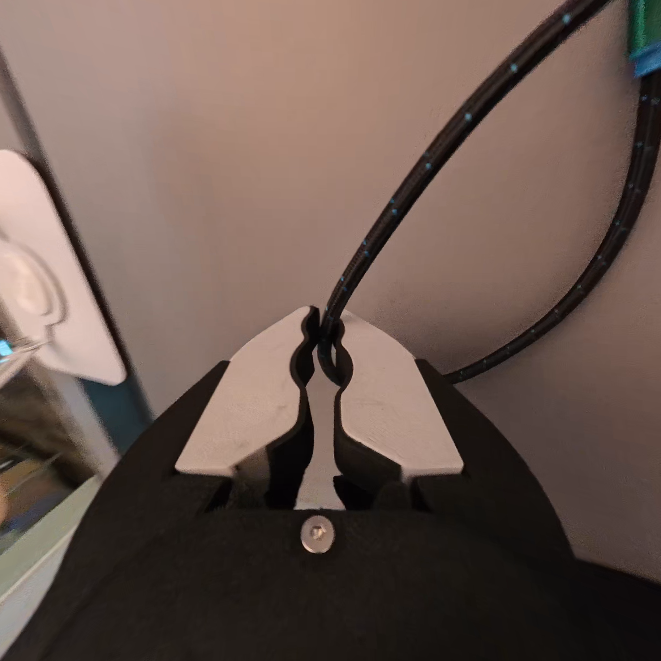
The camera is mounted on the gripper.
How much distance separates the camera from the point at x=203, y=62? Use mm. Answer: about 153 millimetres
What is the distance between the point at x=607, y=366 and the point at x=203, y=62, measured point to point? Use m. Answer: about 0.264 metres
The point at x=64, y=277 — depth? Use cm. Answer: about 27.0 centimetres
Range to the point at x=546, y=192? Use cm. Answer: about 13.0 centimetres
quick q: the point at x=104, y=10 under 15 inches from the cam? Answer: yes
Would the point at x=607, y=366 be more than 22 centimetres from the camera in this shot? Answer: no
